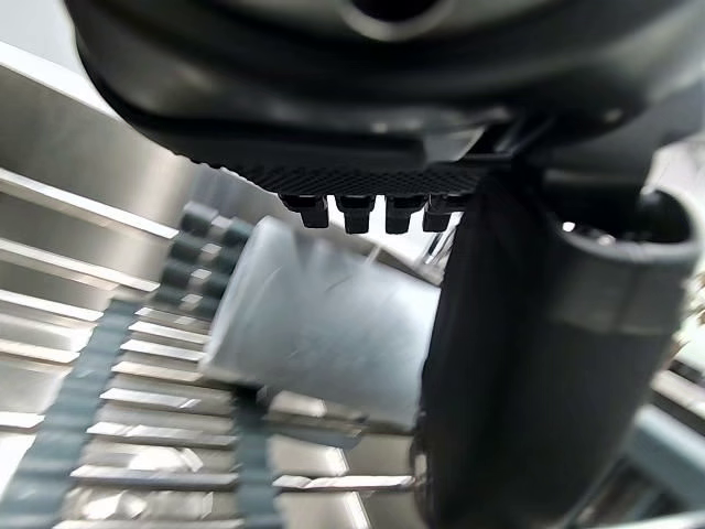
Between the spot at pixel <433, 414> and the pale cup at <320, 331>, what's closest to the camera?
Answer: the spot at pixel <433, 414>
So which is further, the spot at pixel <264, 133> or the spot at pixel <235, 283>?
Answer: the spot at pixel <235, 283>
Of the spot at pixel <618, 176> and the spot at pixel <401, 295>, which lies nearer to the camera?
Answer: the spot at pixel <618, 176>
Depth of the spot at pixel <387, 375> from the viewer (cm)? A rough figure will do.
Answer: 17 centimeters
